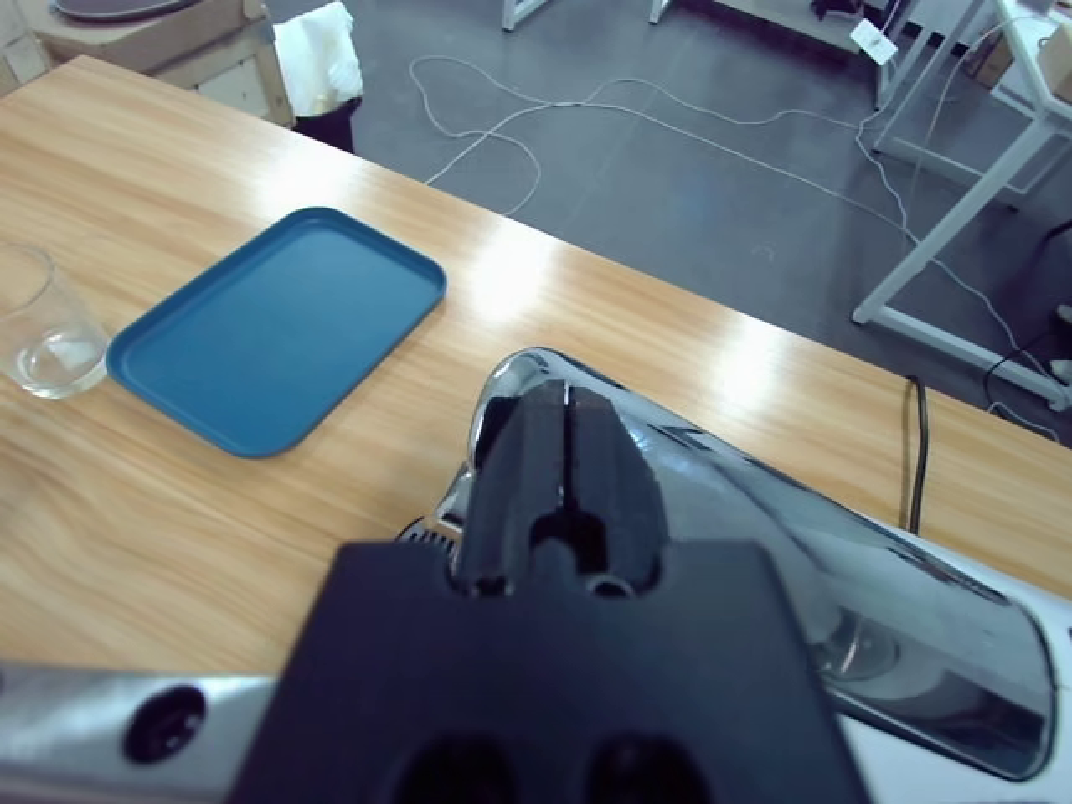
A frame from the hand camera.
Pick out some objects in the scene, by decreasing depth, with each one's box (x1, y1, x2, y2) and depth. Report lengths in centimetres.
1. cardboard box: [963, 35, 1015, 89]; 276.6 cm
2. black trash bin: [293, 97, 362, 154]; 139.6 cm
3. white plastic bag: [273, 0, 363, 117]; 129.2 cm
4. wooden crate: [0, 0, 293, 126]; 95.4 cm
5. cardboard box: [18, 0, 266, 74]; 83.9 cm
6. blue tray: [107, 208, 446, 457]; 39.3 cm
7. clear glass cup: [0, 245, 107, 399]; 35.2 cm

